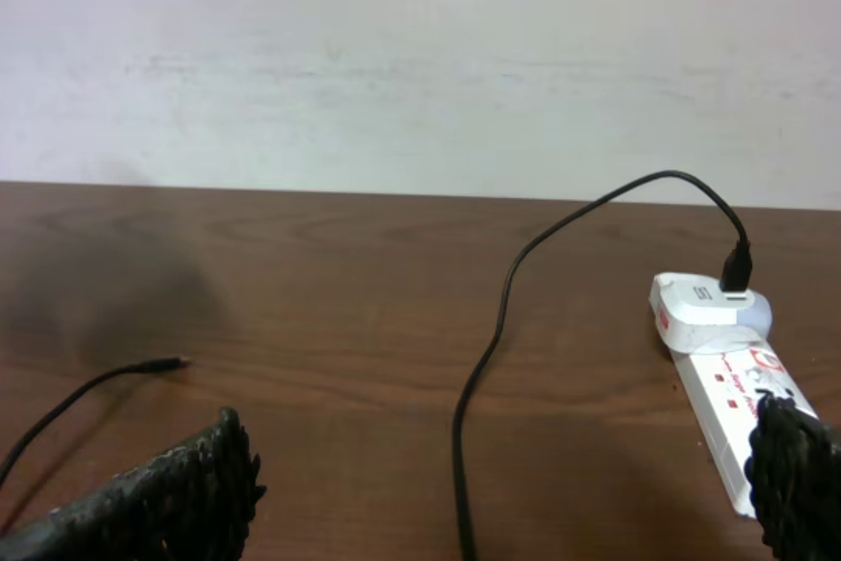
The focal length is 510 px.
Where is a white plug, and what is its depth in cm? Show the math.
Pixel: (715, 324)
Opposite edges: (690, 402), (780, 363)
Size in pixels = √((780 − 690)² + (402 − 363)²) = 98 px
Physical size ≈ 6.7 cm
Depth = focal length × physical size / size in pixels = 510 × 6.7 / 98 = 34.9 cm
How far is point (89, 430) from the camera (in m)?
0.306
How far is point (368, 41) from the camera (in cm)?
53.9
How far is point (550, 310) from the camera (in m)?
0.420
